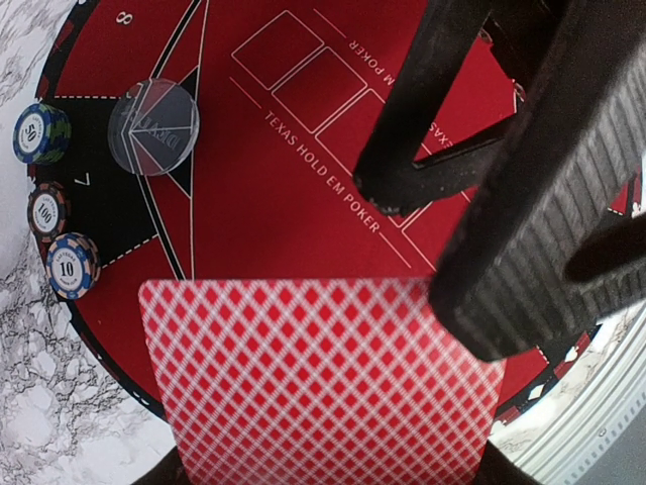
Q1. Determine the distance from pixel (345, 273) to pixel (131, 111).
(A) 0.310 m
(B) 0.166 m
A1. (B) 0.166 m

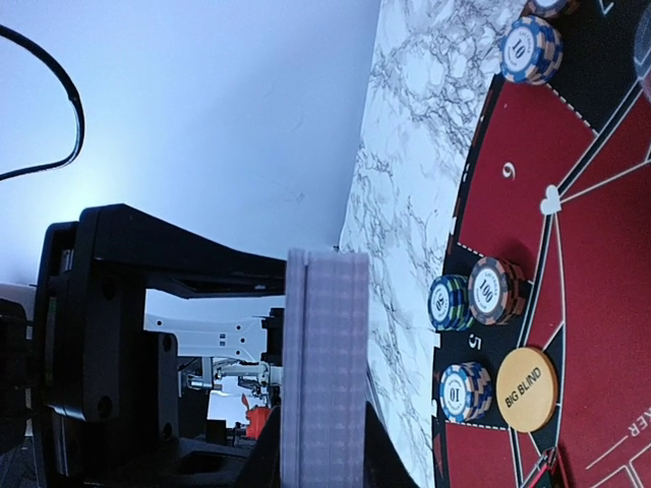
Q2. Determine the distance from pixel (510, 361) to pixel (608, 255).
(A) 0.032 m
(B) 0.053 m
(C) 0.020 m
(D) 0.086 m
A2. (D) 0.086 m

